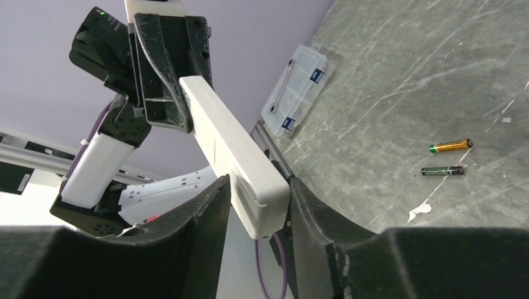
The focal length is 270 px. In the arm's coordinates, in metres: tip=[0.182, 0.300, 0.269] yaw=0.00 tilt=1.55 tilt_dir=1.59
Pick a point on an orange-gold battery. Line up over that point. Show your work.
Orange-gold battery: at (461, 144)
Where the gripper would land: (258, 182)
Gap right in the picture: about 0.035 m
Gap up in the picture: about 0.113 m
Picture right, in the arm's axes = (cos(yaw), sin(yaw)) = (cos(0.00), sin(0.00)) = (1.000, 0.000)
Picture up, in the arm's axes = (-sin(yaw), cos(yaw)) = (0.000, 1.000)
Move = gap right * picture right + gap up * picture up = 0.035 * (1.000, 0.000) + 0.113 * (0.000, 1.000) = (0.035, 0.113) m
Target = tip + move = (0.182, 0.300) + (0.035, 0.113) = (0.217, 0.413) m
Length of the move = sqrt(0.035^2 + 0.113^2) = 0.118 m
Lined up already (within 0.02 m)? 0.118 >= 0.02, so no
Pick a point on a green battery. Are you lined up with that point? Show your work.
Green battery: at (450, 170)
Where the gripper would land: (258, 182)
Gap right in the picture: about 0.012 m
Gap up in the picture: about 0.091 m
Picture right, in the arm's axes = (cos(yaw), sin(yaw)) = (cos(0.00), sin(0.00)) = (1.000, 0.000)
Picture up, in the arm's axes = (-sin(yaw), cos(yaw)) = (0.000, 1.000)
Move = gap right * picture right + gap up * picture up = 0.012 * (1.000, 0.000) + 0.091 * (0.000, 1.000) = (0.012, 0.091) m
Target = tip + move = (0.182, 0.300) + (0.012, 0.091) = (0.194, 0.391) m
Length of the move = sqrt(0.012^2 + 0.091^2) = 0.092 m
Lined up (within 0.02 m)? 0.092 >= 0.02, so no
